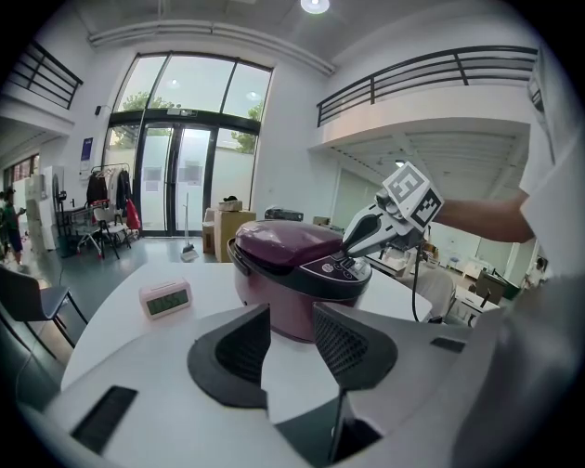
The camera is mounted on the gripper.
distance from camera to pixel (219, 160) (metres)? ~2.62 meters.
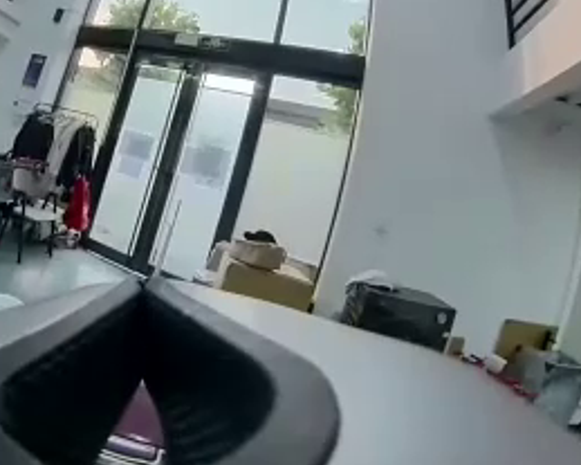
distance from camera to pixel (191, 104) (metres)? ~3.33 meters.
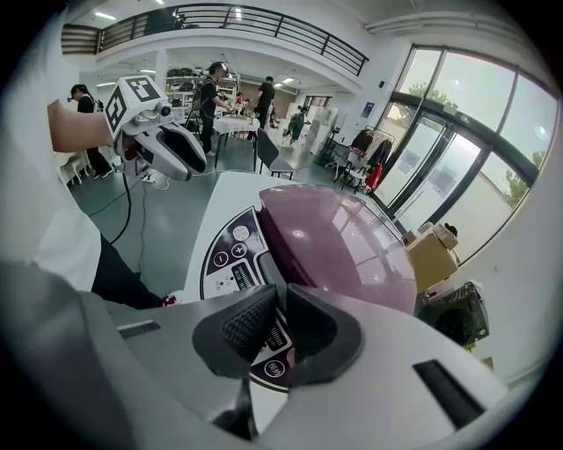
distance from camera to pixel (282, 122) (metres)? ~4.33 meters.
